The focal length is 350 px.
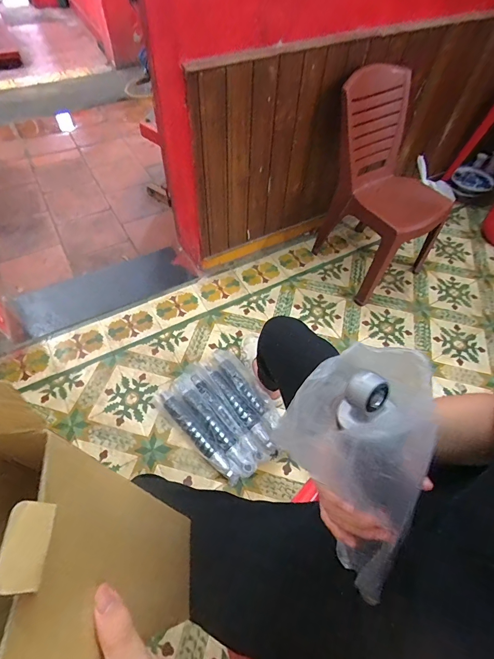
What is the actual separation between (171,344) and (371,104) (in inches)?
43.59

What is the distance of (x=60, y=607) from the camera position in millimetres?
189

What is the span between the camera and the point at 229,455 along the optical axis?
105.3 centimetres

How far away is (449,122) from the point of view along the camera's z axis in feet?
5.219

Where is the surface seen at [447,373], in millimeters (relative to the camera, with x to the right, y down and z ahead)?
(733, 161, 1270)

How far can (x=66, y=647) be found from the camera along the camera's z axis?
0.625ft

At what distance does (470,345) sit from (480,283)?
0.355 m

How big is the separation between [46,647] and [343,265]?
1541 mm

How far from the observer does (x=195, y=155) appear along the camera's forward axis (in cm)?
112.4

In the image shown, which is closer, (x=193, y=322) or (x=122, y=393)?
(x=122, y=393)

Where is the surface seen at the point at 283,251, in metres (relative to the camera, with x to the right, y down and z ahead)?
(0.164, -0.355, 1.579)

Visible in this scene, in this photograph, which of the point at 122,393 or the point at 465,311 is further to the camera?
the point at 465,311

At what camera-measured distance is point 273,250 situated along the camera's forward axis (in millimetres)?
1570

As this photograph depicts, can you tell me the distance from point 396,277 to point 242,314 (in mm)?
704

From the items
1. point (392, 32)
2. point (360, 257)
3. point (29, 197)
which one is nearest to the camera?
point (392, 32)

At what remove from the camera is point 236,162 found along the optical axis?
123.2cm

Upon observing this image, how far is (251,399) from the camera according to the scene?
114.8 cm

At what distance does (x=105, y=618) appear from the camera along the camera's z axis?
0.212m

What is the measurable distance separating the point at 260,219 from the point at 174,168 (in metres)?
0.415

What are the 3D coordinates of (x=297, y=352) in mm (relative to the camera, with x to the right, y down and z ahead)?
(104, 48, 720)

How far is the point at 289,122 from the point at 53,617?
128.0cm

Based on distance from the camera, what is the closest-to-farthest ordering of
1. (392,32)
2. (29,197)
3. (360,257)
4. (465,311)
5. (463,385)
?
(392,32) → (463,385) → (465,311) → (360,257) → (29,197)
